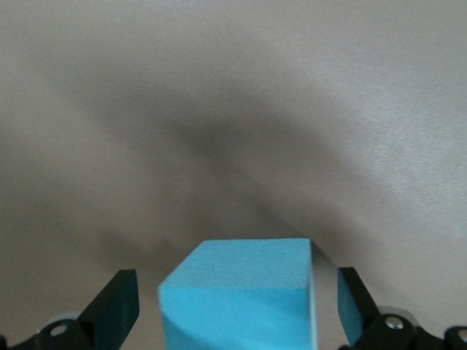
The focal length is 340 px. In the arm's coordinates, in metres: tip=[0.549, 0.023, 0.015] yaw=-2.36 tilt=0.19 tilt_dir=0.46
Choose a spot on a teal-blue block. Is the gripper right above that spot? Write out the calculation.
Teal-blue block: at (238, 298)
Where the gripper would land: (238, 274)
Offset right in the picture ≈ 0.011 m
Offset up in the picture ≈ 0.009 m (measured in the arm's xy plane; from this camera angle, the point appears below the landing spot)
Picture right, in the arm's axes = (cos(yaw), sin(yaw)) = (cos(-2.36), sin(-2.36)) = (-0.710, -0.704)
Picture up, in the arm's axes = (-sin(yaw), cos(yaw)) = (0.704, -0.710)
Move = offset right × picture right + offset up × picture up = 0.011 × (-0.710, -0.704) + 0.009 × (0.704, -0.710) = (-0.001, -0.014) m
New position = tip + move = (0.549, 0.023) + (-0.001, -0.014) = (0.548, 0.009) m
Length of the move = √((-0.001)² + (-0.014)²) = 0.014 m
Lined up (within 0.02 m)? 0.014 < 0.02, so yes
